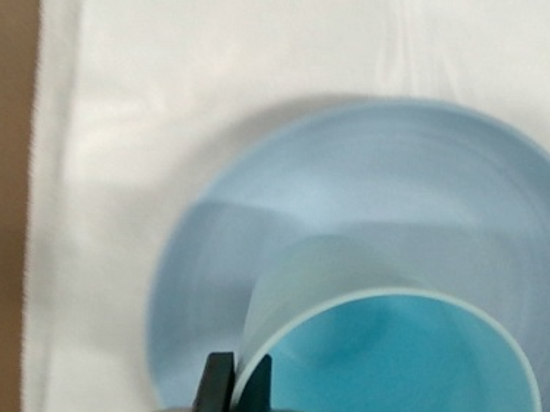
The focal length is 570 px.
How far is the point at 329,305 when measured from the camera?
14.4 centimetres

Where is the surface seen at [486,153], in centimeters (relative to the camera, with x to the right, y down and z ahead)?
(8.9, -2.2, 23.8)

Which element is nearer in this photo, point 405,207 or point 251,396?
point 251,396

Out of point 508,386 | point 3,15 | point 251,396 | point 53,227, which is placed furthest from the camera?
point 53,227

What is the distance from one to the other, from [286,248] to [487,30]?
12.2 cm

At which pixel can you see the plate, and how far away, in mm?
(386, 166), 234 mm

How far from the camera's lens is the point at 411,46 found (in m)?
0.229

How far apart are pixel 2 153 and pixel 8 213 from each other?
2.5cm

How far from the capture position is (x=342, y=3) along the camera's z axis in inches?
8.73

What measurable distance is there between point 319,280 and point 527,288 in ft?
0.428

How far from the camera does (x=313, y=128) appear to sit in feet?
0.742

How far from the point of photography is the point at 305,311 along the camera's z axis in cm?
14.4

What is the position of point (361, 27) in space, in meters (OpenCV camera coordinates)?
(0.034, -0.071, 0.225)

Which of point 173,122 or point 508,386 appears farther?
point 173,122

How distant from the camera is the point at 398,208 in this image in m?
0.240

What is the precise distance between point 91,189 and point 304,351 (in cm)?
11.0

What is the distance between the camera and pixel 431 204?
24.1cm

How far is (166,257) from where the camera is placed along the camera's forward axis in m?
0.236
